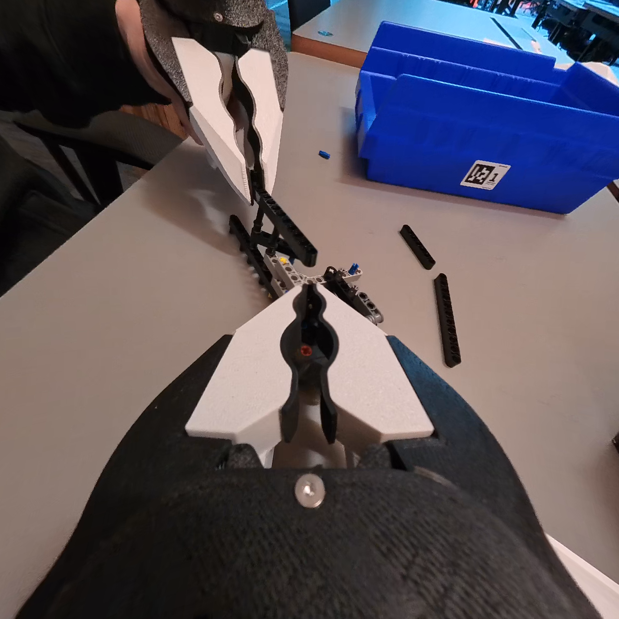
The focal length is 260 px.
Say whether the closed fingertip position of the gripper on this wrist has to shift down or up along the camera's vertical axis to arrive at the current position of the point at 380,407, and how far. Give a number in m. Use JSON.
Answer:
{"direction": "down", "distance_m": 0.041}

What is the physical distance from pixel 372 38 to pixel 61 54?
2.285 ft

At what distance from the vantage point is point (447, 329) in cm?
20.1

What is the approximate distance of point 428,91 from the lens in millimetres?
232

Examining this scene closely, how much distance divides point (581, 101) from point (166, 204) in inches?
20.88

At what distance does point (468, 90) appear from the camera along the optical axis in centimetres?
22.8

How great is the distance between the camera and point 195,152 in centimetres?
29.9

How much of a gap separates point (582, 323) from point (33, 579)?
395 mm

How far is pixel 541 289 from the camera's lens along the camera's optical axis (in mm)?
250

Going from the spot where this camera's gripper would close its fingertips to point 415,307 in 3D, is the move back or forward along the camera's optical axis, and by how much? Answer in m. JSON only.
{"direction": "forward", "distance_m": 0.066}

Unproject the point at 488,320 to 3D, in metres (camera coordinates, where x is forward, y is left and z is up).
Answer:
(0.221, -0.153, -0.010)

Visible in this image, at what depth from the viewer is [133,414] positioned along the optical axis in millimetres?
148

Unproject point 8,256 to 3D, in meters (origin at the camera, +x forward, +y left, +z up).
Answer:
(0.198, 0.229, 0.040)

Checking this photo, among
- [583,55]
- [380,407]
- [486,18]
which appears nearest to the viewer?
[380,407]

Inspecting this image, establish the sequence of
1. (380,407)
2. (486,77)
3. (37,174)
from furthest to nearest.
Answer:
(486,77)
(37,174)
(380,407)

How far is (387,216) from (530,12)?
6.112m

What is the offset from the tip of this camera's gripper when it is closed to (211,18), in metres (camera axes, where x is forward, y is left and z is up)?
(0.012, 0.062, 0.170)

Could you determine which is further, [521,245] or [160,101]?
[521,245]

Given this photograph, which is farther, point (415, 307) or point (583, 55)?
point (583, 55)

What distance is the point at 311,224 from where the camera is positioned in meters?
0.259

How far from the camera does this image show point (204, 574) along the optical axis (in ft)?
0.131

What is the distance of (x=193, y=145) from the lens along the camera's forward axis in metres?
0.308

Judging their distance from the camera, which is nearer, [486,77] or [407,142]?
[407,142]

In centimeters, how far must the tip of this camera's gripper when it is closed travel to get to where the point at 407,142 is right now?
22.6

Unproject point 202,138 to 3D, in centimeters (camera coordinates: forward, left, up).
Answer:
(17.2, 7.1, 11.4)

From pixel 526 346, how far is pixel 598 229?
0.828ft

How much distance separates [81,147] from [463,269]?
1.665 ft
